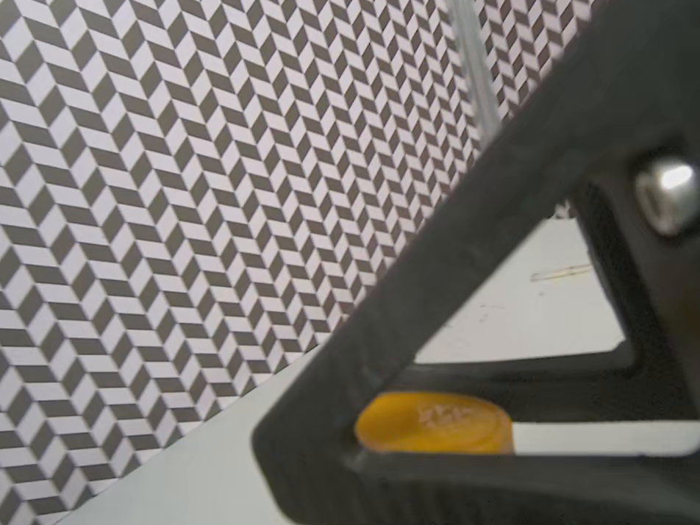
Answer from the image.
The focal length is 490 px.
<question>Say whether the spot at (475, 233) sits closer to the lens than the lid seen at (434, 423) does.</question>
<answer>yes</answer>
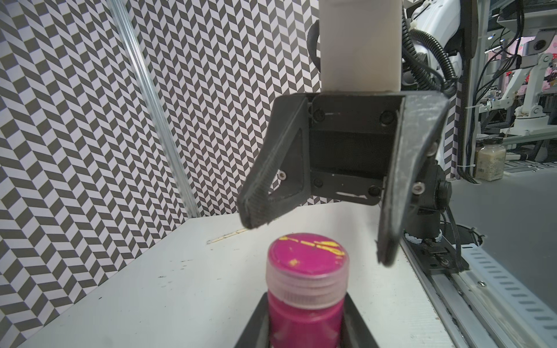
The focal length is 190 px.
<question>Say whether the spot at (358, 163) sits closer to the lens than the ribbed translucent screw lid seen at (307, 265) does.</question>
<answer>no</answer>
